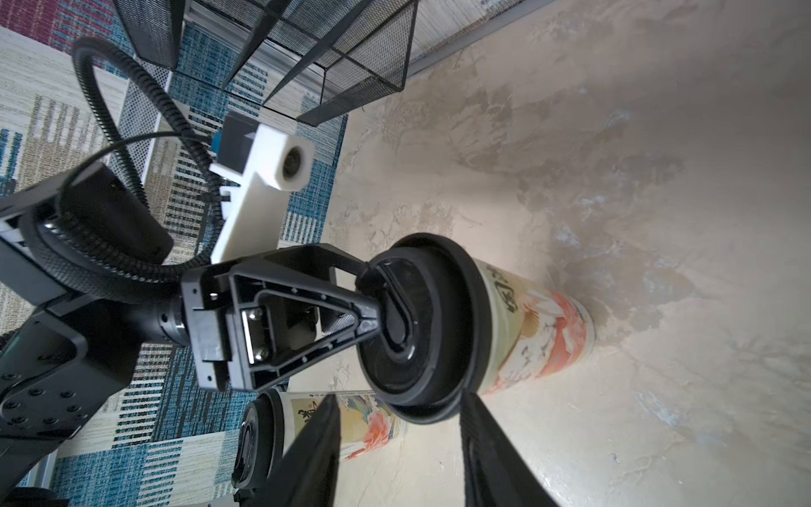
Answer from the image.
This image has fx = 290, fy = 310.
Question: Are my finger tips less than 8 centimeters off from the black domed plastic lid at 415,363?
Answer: Yes

